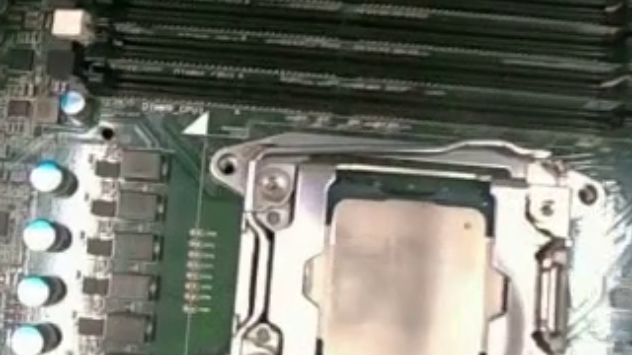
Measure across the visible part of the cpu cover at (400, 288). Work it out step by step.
True span ≈ 8.3 cm
Edge pixels: (238, 276), (567, 302)
Span in pixels = √((567 - 238)² + (302 - 276)²) = 330 px
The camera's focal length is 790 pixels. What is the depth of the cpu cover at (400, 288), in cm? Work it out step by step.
Distance from the camera = focal length · true span / span in pixels = 790 · 8.3 / 330 = 19.9 cm
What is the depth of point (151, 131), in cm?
20.6
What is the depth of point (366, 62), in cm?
20.6
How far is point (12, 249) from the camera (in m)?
0.20
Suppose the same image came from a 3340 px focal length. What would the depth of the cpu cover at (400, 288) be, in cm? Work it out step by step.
Distance from the camera = focal length · true span / span in pixels = 3340 · 8.3 / 330 = 84.0 cm
